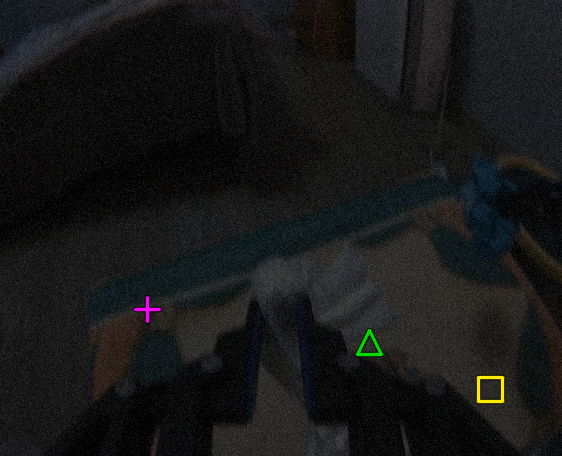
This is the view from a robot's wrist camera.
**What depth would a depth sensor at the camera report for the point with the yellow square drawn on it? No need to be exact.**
Roughly 185 millimetres.

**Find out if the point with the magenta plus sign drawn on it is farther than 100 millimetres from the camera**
yep

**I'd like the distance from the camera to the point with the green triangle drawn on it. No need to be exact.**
That's 242 millimetres.

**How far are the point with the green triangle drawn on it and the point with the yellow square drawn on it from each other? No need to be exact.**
approx 141 millimetres

